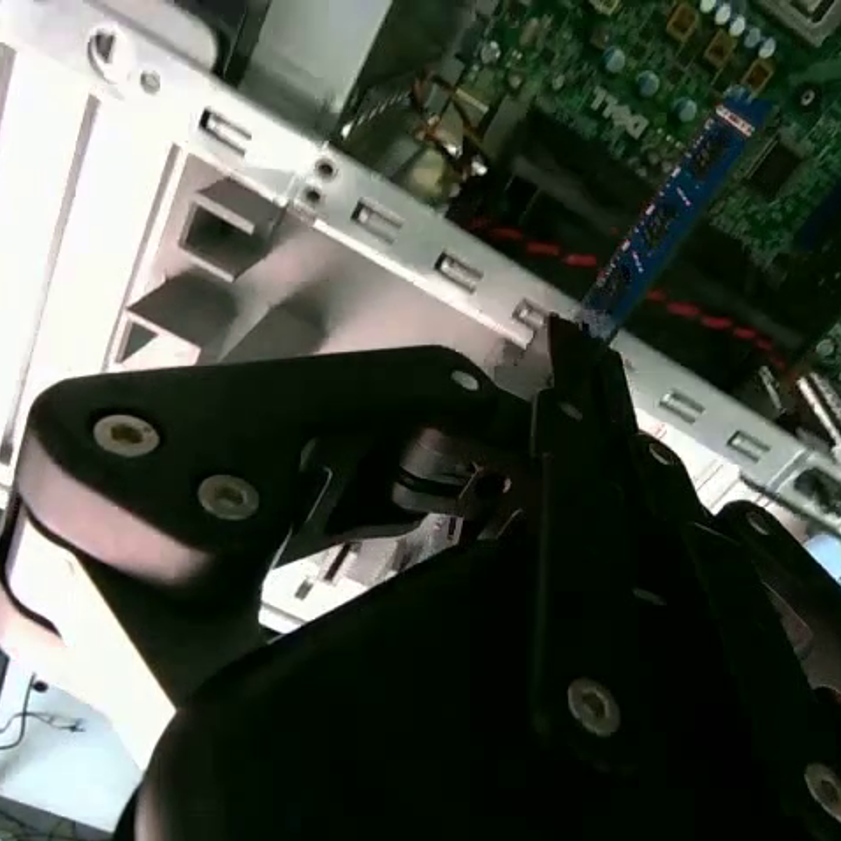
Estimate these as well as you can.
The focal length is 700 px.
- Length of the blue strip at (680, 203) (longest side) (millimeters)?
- 58mm.
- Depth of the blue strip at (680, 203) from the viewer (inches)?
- Its depth is about 5.7in.
